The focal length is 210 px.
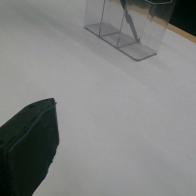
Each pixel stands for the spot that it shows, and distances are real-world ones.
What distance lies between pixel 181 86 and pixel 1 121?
0.704 ft

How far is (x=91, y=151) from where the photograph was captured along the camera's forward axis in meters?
0.18

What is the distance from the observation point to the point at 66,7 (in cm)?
43.1

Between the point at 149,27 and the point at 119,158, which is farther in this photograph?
the point at 149,27

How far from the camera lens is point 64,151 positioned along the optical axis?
0.18 m

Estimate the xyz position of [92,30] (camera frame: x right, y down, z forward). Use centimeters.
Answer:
(-0.8, -11.3, 35.5)

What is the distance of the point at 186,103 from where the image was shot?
251mm

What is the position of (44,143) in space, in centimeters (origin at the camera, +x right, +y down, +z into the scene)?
(-2.0, 1.7, 8.5)

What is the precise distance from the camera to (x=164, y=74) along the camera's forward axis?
295mm

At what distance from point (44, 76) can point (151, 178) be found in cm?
15.9

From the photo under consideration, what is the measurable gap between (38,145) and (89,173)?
0.317 feet

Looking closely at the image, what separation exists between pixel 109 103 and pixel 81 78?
51 millimetres

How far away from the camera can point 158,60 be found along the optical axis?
0.32 m

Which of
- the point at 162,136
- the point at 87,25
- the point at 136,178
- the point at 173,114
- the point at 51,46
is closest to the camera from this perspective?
the point at 136,178

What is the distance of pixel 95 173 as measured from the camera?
0.546ft

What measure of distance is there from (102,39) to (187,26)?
1.66 m

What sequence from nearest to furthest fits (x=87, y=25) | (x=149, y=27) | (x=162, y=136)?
1. (x=162, y=136)
2. (x=149, y=27)
3. (x=87, y=25)

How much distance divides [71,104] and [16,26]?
0.18 meters

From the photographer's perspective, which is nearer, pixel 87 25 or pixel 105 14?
pixel 105 14

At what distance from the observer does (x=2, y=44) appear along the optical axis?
0.945ft

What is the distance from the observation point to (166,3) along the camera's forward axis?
266 mm

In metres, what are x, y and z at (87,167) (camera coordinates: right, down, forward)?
(-0.007, 0.055, 0.170)

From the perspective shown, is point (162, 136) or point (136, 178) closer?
point (136, 178)
